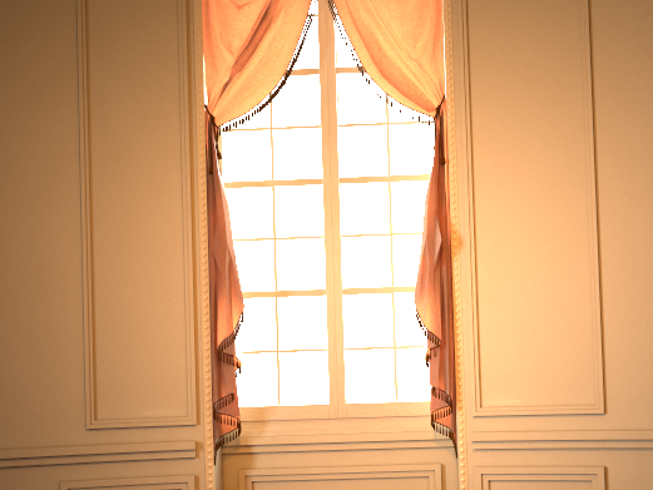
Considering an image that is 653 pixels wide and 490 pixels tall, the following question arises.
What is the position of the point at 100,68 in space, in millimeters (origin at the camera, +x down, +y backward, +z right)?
(-926, -6082, -1188)

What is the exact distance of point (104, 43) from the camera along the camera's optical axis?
6.11m

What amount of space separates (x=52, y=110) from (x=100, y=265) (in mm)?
838

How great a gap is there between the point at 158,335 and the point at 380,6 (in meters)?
2.14

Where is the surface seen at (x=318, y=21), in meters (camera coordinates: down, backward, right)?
(-1.24, -6.38, -0.04)

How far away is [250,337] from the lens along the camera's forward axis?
622 centimetres

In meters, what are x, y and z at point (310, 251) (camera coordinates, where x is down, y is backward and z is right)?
(0.04, -6.25, -0.09)

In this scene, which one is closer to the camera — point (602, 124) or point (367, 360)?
point (602, 124)

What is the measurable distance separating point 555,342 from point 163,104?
8.02ft

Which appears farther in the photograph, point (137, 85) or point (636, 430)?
point (137, 85)

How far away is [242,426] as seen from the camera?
615 cm

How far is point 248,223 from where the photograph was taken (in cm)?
630

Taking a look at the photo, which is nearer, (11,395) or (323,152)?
(11,395)

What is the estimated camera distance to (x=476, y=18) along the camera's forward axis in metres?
5.98

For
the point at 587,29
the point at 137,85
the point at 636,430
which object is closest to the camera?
the point at 636,430

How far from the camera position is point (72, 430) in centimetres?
579

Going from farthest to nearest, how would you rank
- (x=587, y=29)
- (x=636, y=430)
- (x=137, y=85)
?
(x=137, y=85) > (x=587, y=29) > (x=636, y=430)

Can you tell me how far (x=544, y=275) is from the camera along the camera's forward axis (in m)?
5.68

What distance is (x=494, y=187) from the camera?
584 centimetres

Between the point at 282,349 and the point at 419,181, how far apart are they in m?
1.21

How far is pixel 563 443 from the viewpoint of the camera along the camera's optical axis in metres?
5.52

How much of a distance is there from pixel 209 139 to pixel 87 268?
0.95 m

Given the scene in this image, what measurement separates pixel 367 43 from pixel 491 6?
2.25 feet
